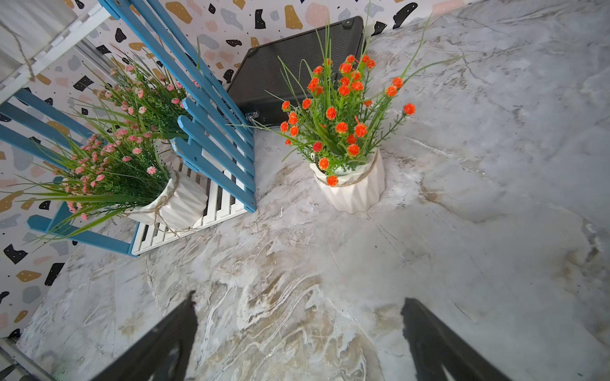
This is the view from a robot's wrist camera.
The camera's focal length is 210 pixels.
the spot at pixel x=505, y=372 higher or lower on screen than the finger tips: lower
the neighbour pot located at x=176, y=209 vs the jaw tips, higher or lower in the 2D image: higher
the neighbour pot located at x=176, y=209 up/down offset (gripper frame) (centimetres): 10.2 down
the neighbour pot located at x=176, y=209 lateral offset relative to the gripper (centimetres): 21.1 to the left
